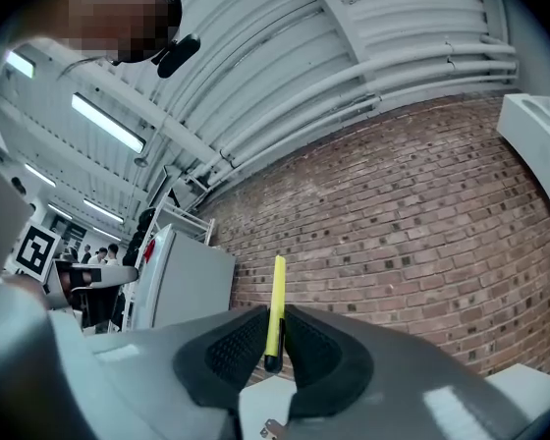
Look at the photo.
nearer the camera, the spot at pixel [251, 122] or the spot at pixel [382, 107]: spot at pixel [382, 107]
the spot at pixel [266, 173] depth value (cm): 156.6
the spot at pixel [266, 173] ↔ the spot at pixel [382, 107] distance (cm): 130.3
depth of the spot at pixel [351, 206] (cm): 82.3
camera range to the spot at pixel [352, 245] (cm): 72.0
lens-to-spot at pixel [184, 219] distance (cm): 139.5
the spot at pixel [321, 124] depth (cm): 114.7
